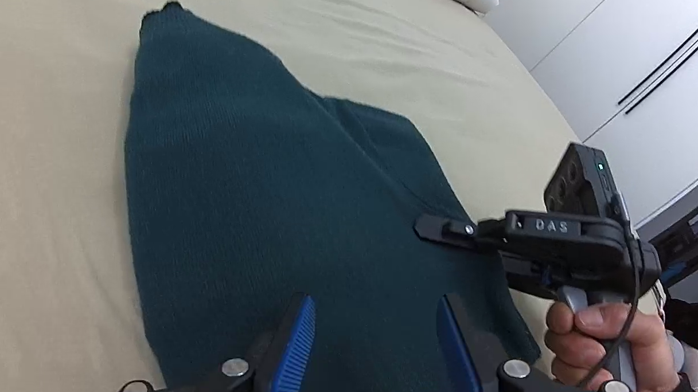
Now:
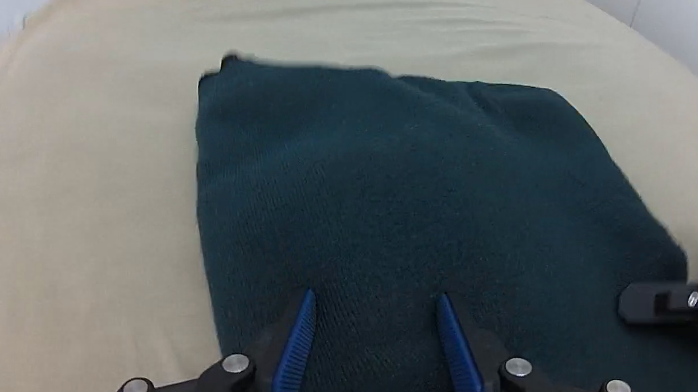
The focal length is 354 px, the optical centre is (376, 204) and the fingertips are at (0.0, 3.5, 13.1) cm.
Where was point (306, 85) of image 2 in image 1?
[230, 46]
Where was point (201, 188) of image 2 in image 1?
[132, 126]
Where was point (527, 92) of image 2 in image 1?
[388, 118]
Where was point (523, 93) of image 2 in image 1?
[384, 119]
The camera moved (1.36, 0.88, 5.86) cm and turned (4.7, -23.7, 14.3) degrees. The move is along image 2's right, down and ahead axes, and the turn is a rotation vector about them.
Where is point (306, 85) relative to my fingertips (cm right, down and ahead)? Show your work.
In image 1: (230, 46)
Lens distortion: too large to triangulate
Depth by eye ≈ 21.7 cm
Right of the camera ≈ -4.5 cm
Down from the camera ≈ -7.7 cm
Offset = (right, down, depth) − fingertips = (-4.5, -7.7, 21.7) − (0.0, 3.5, 13.1) = (-4.5, -11.2, 8.6) cm
Would closing now pinch that exact spot? no
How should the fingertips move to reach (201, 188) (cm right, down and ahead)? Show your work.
In image 1: (132, 126)
Lens distortion: too large to triangulate
Depth by eye ≈ 16.8 cm
Right of the camera ≈ -9.1 cm
Down from the camera ≈ -0.8 cm
Offset = (right, down, depth) − fingertips = (-9.1, -0.8, 16.8) − (0.0, 3.5, 13.1) = (-9.1, -4.3, 3.7) cm
Would closing now pinch that exact spot? no
